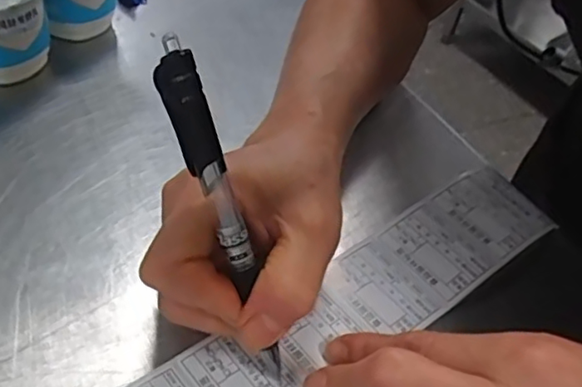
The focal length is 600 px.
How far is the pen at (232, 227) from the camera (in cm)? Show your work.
Edges: (164, 35), (271, 374)
Real size parallel to the image plane: about 13.2 cm
Size in the image = sqrt((271 - 164)^2 + (374 - 35)^2) = 355 px
Depth = focal length * real size / size in the image = 600 * 13.2 / 355 = 22.3 cm
